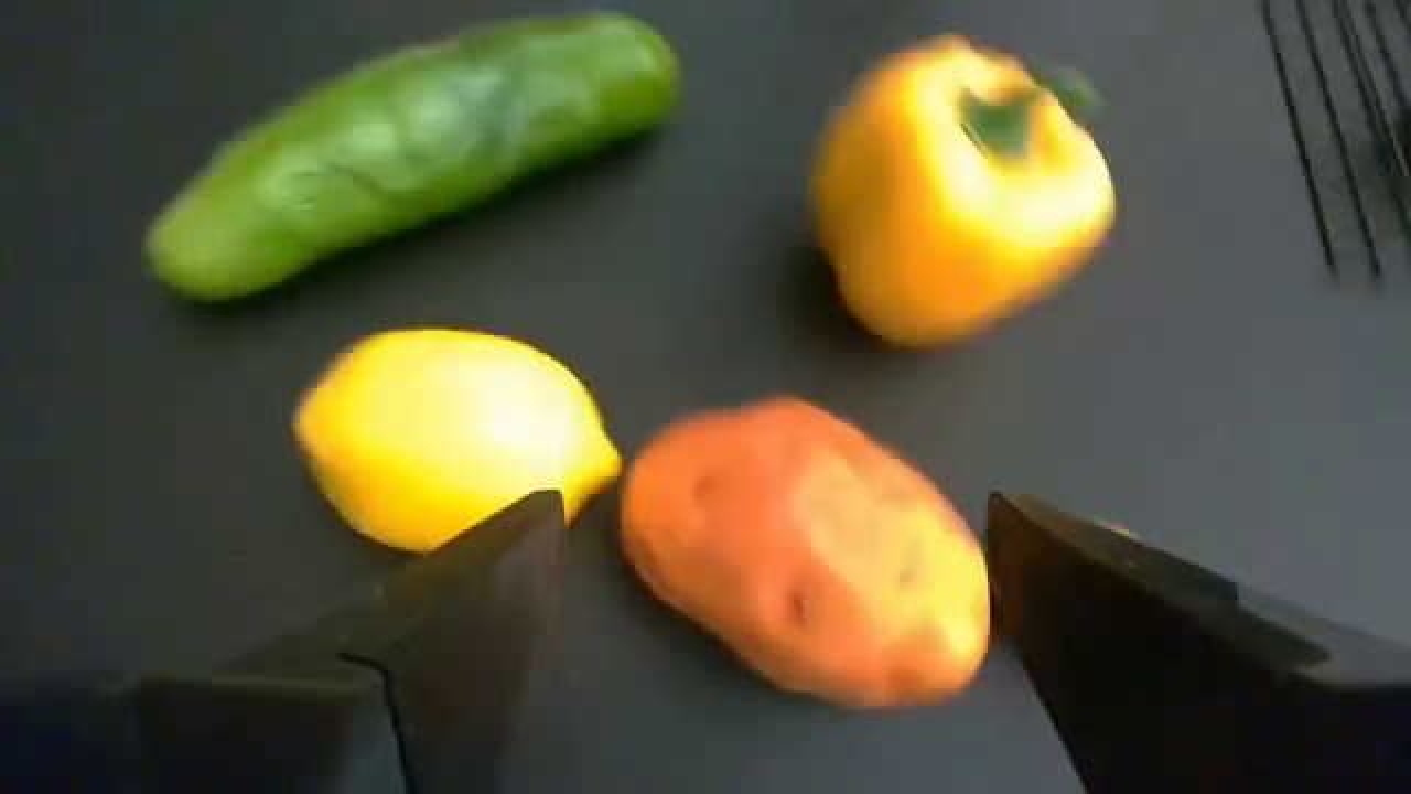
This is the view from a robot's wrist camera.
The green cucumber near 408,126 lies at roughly 18.7 cm from the camera.
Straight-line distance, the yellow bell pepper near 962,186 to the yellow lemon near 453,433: 13.2 cm.
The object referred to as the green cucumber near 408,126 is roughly 15.6 cm long.
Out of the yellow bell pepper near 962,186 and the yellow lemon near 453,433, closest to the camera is the yellow lemon.
